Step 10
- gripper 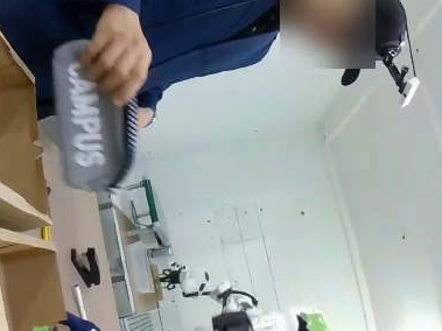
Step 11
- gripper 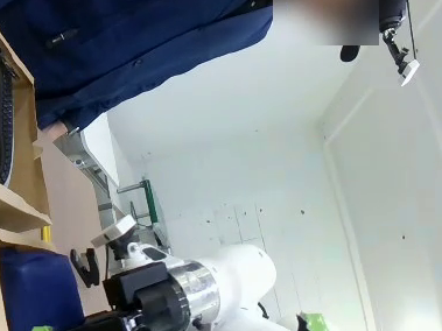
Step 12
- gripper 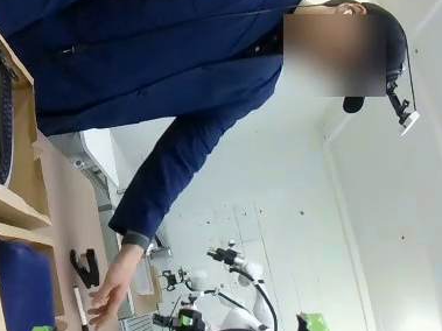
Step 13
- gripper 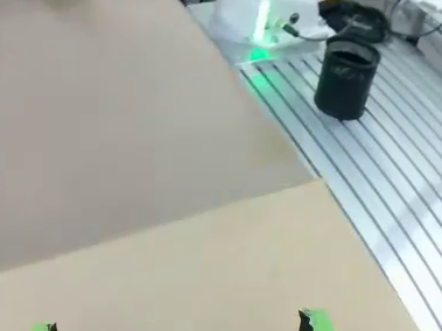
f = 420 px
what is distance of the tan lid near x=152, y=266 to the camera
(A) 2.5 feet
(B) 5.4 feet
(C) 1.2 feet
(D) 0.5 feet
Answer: (D)
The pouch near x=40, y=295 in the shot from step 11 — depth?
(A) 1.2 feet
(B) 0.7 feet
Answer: (A)
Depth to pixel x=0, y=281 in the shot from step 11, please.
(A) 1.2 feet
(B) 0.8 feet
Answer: (A)
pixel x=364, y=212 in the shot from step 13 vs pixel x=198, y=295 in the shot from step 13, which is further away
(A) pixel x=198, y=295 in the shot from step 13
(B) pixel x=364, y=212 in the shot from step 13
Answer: (B)
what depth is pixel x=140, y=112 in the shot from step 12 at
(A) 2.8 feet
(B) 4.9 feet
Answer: (A)
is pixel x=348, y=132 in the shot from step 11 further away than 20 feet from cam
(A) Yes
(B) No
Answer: (B)
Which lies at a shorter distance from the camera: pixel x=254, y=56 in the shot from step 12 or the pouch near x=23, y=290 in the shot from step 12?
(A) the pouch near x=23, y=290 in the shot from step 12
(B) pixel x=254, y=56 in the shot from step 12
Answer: (A)
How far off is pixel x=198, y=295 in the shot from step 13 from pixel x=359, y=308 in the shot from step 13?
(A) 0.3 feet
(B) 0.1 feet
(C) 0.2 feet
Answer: (C)
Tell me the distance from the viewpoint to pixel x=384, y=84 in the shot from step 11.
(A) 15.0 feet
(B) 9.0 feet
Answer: (B)
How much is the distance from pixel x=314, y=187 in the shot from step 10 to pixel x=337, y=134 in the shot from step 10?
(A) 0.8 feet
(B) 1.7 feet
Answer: (B)
